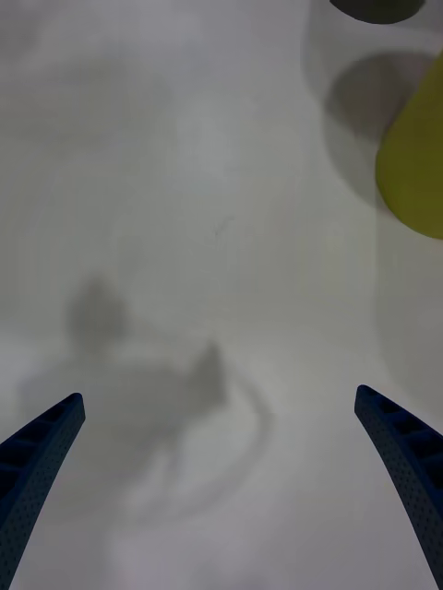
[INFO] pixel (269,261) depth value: 14.7 inches.
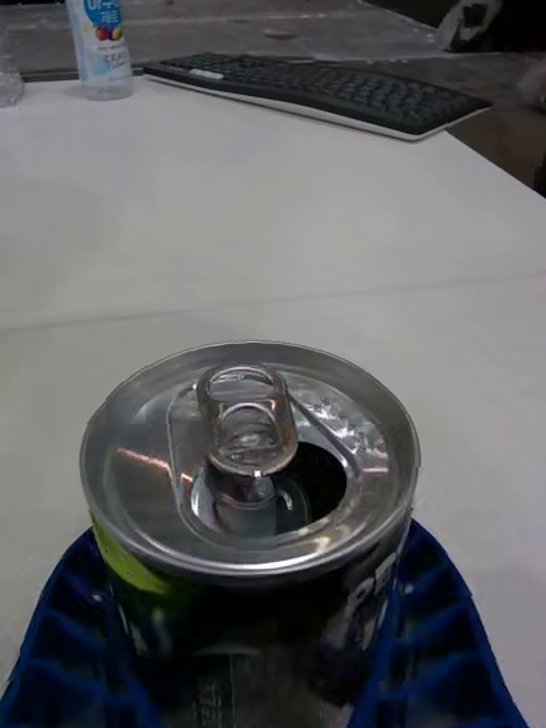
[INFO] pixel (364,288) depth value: 12.1 inches.
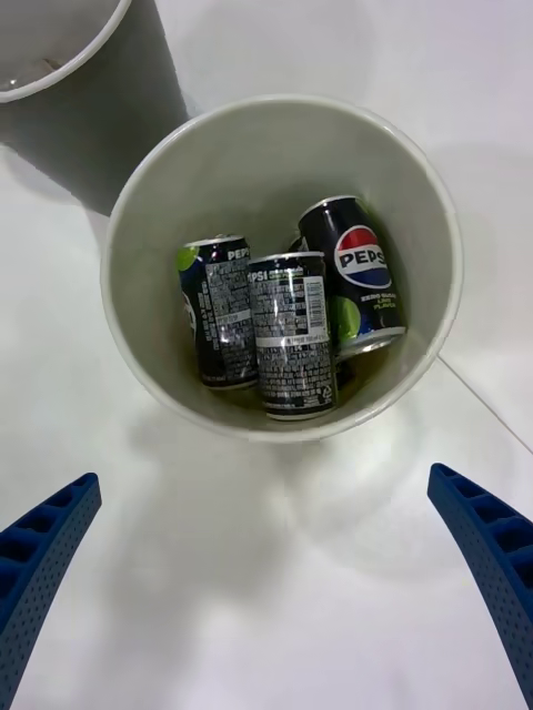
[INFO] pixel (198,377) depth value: 12.8 inches.
